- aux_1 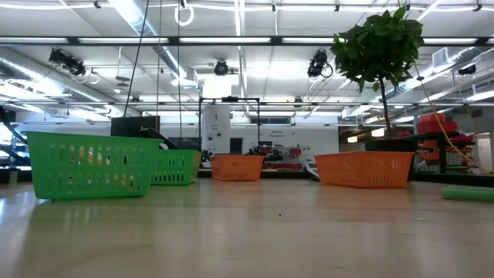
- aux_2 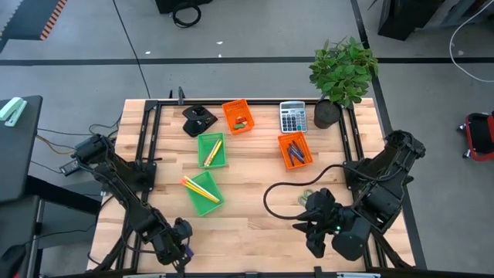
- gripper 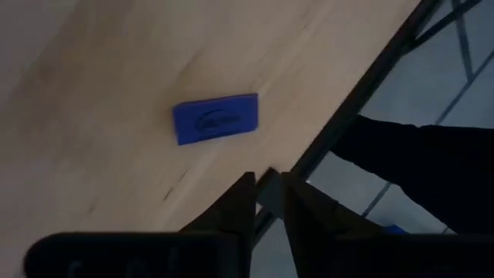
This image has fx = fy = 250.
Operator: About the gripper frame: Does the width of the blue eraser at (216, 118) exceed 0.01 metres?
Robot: Yep
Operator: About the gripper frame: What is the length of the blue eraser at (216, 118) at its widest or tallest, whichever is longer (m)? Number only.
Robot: 0.048
